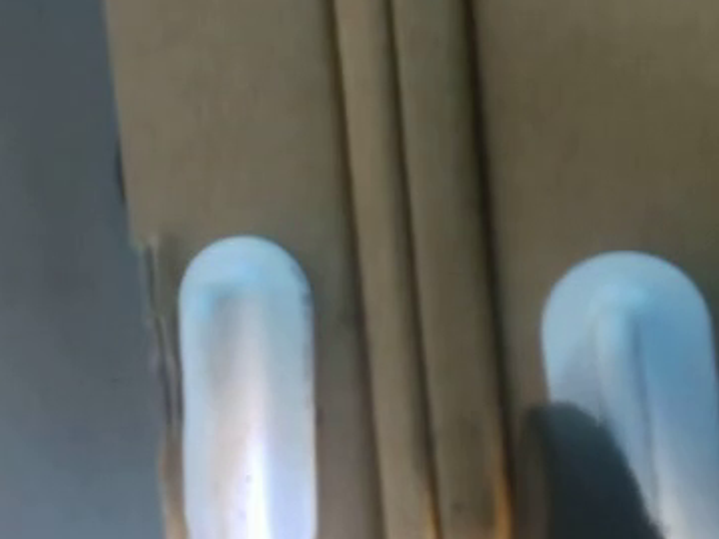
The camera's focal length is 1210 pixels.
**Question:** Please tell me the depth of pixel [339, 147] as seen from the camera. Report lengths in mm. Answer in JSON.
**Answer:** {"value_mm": 135}

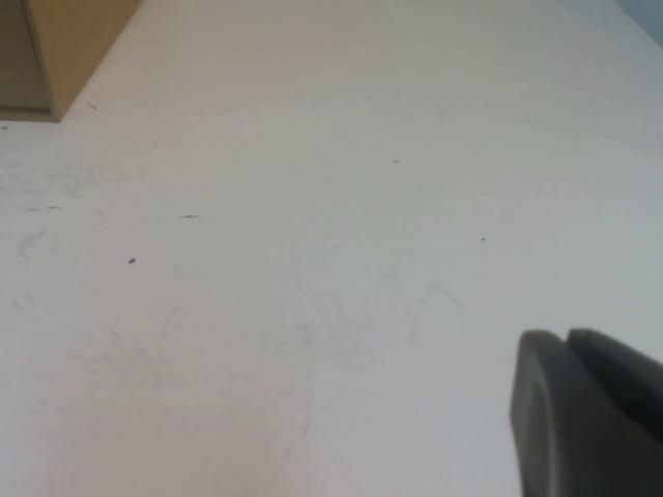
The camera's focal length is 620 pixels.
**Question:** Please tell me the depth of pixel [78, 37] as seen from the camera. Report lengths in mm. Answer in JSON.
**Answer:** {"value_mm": 459}

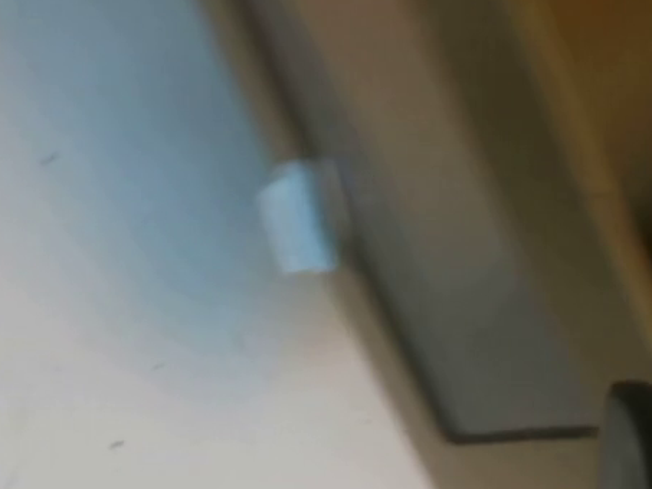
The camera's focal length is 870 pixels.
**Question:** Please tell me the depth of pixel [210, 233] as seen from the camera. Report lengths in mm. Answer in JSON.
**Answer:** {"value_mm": 425}

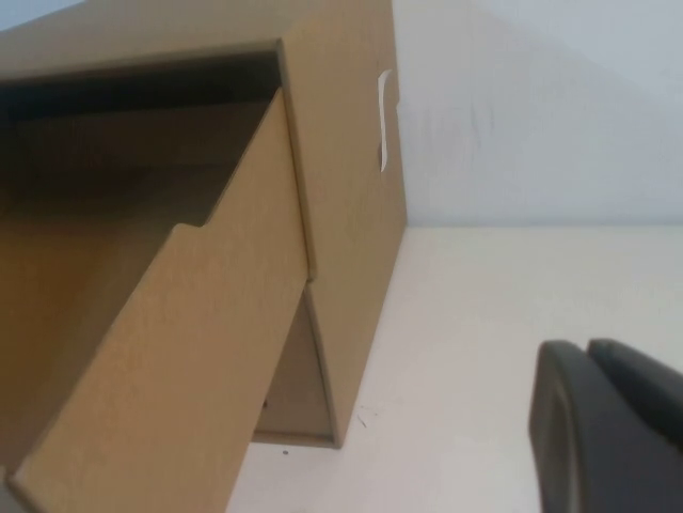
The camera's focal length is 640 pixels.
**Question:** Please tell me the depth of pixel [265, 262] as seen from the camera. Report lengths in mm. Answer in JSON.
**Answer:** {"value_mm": 337}

